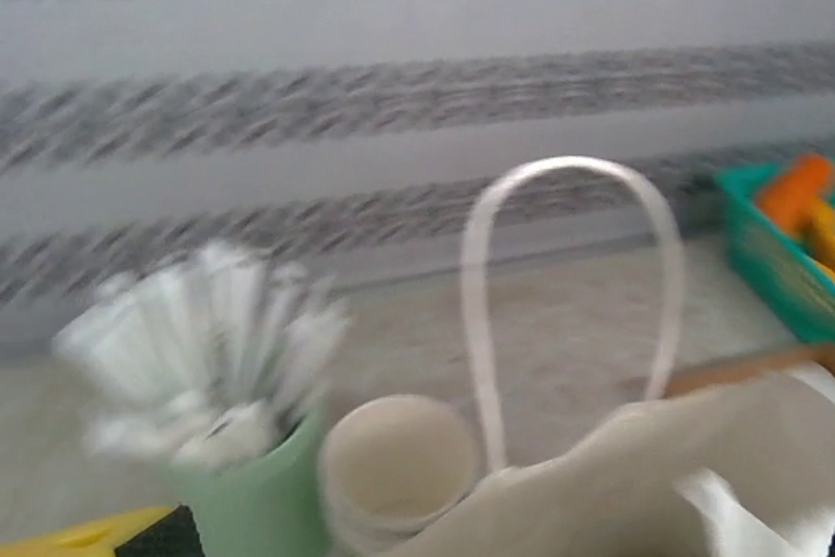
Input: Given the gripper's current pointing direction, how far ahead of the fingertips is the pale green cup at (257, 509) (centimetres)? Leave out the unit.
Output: 21.9
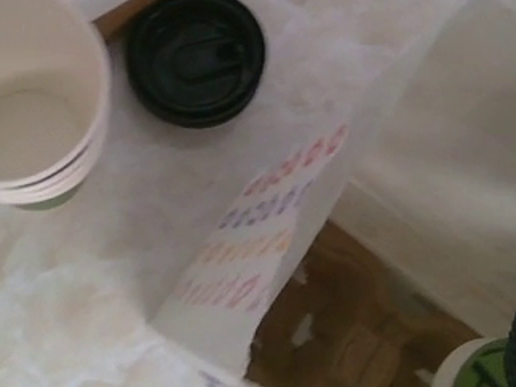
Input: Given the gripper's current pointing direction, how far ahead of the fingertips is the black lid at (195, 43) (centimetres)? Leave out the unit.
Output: 32.4
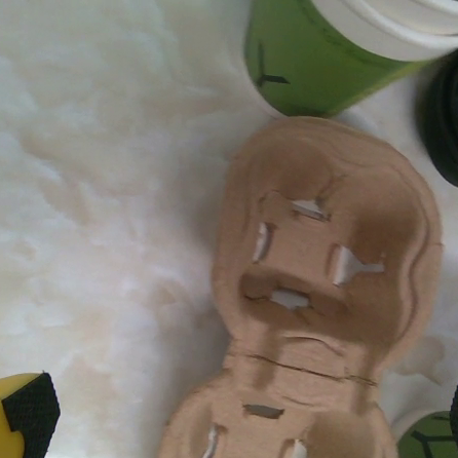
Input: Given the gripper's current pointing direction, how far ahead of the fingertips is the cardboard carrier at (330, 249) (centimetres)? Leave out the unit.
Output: 13.0
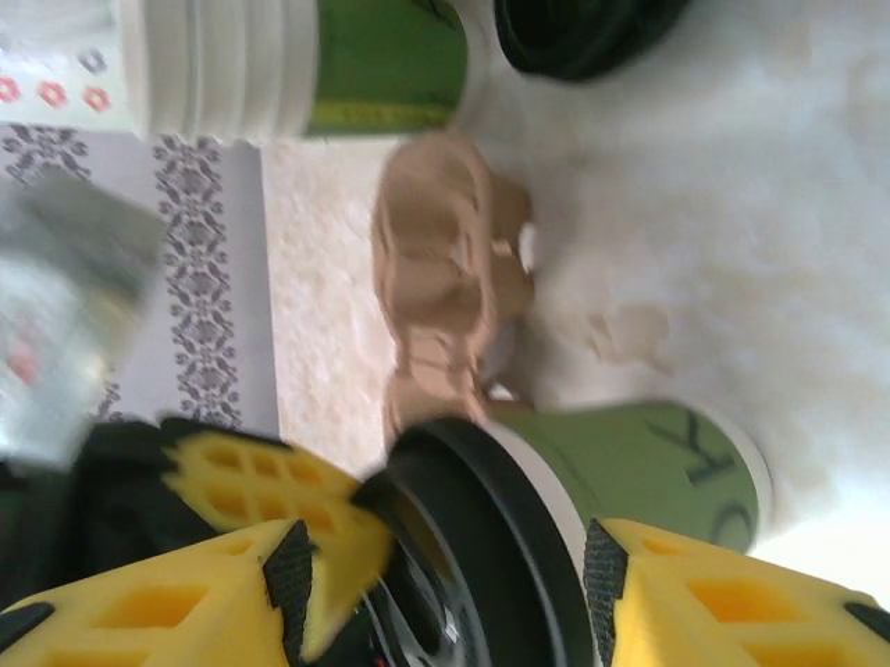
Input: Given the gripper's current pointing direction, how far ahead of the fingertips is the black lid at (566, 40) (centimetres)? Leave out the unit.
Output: 14.0
